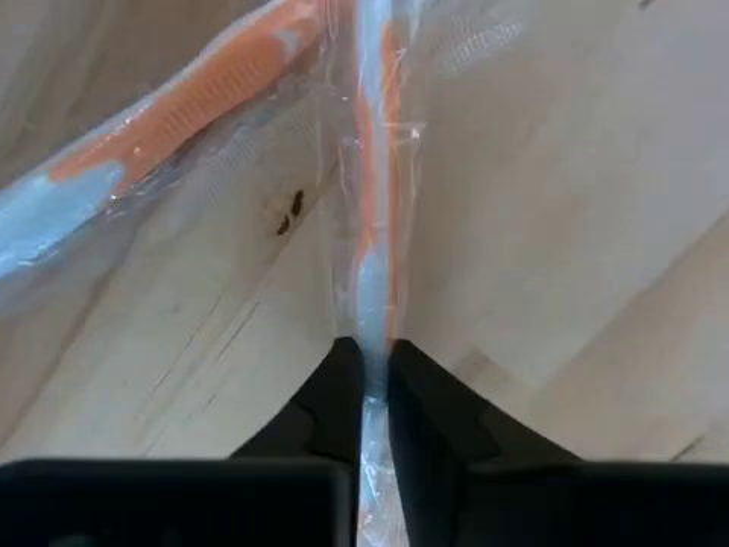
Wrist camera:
what is distance of the wrapped orange toothbrush @ 371,181 to the camera
(a) 9 cm (b) 4 cm
a
how about the spot at 15,23, is it farther than 5 cm from the camera
(a) Yes (b) No
a
Estimate the camera's range to the spot at 561,37.
(a) 8 cm (b) 14 cm
a
Can you tell how far the spot at 621,90 is from the camera?
(a) 14 cm (b) 9 cm
b
Please tell me the depth of the spot at 319,149 as seen from the camera.
(a) 9 cm (b) 2 cm (c) 17 cm (d) 5 cm
a
Need depth of the spot at 380,81 from the camera.
(a) 18 cm (b) 4 cm (c) 9 cm (d) 2 cm
c
